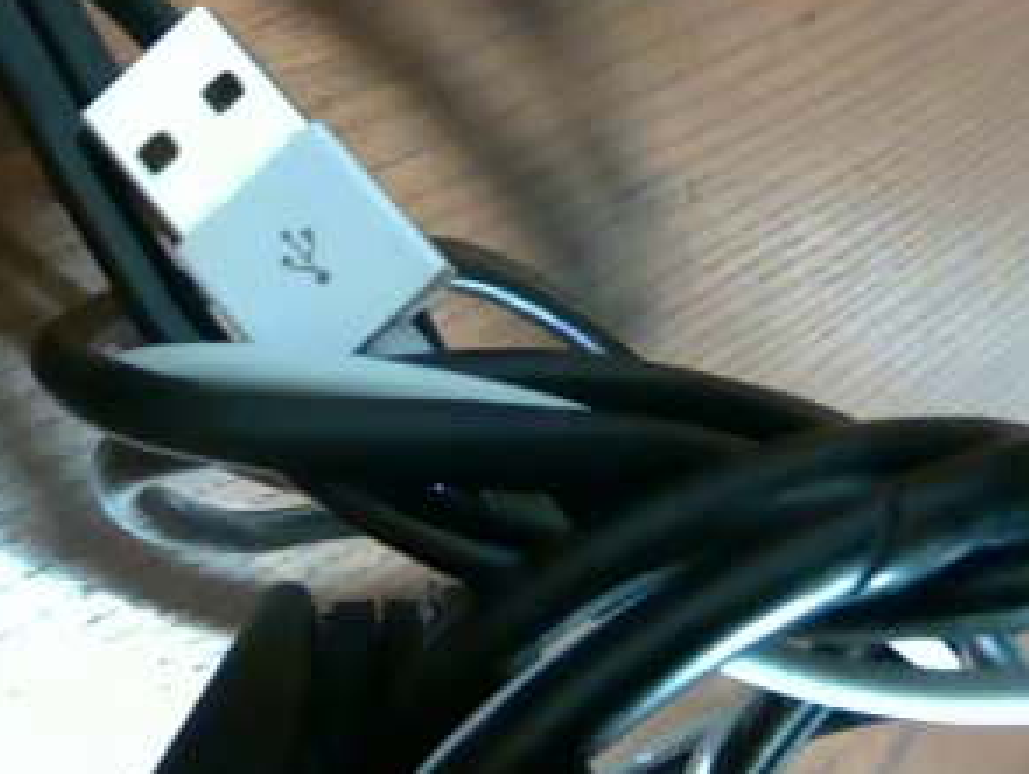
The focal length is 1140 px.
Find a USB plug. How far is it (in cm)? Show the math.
Pixel: (309, 257)
Endpoints: (135, 66), (376, 334)
Size in pixels = √((376 − 135)² + (334 − 66)²) = 360 px
Real size ≈ 3.1 cm
Distance = focal length × real size ÷ size in pixels = 1140 × 3.1 ÷ 360 = 9.8 cm
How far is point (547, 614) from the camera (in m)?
0.07
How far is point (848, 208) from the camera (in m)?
0.21
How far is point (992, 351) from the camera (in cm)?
25.6
